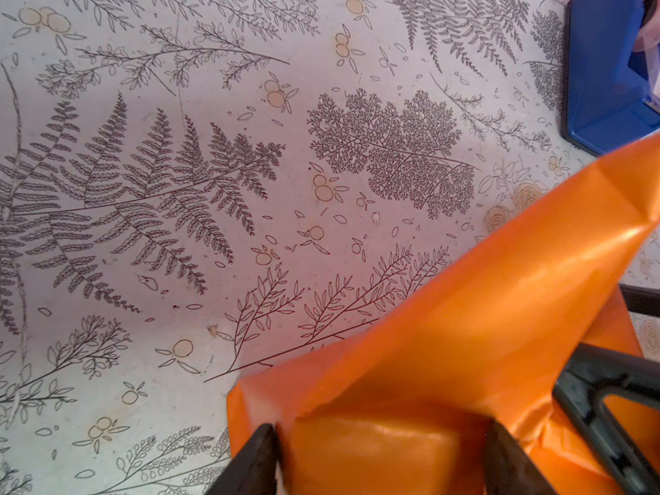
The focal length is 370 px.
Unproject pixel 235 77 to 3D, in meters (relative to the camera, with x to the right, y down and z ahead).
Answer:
(-0.052, -0.091, 0.214)

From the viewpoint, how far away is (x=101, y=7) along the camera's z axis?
7.79 inches

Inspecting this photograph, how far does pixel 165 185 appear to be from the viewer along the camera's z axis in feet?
0.642

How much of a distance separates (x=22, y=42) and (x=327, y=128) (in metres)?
0.144

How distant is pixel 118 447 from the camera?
0.177 metres

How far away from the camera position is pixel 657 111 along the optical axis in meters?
0.250

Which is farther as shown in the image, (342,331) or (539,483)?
(342,331)

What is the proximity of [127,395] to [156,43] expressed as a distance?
16.3 centimetres

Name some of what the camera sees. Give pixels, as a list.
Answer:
- orange wrapping paper [468, 322]

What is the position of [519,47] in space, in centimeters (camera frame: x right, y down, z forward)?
(16.9, -16.7, 29.6)

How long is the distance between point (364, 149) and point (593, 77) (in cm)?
22.1

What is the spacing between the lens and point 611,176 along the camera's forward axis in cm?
6.4

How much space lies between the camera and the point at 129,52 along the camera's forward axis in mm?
199

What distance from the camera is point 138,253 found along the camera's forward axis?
0.189 meters

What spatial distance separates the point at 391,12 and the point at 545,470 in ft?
0.885

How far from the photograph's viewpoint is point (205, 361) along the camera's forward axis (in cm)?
19.1

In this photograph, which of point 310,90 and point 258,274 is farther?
point 310,90

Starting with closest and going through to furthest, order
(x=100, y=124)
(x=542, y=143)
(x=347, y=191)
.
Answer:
(x=100, y=124), (x=347, y=191), (x=542, y=143)
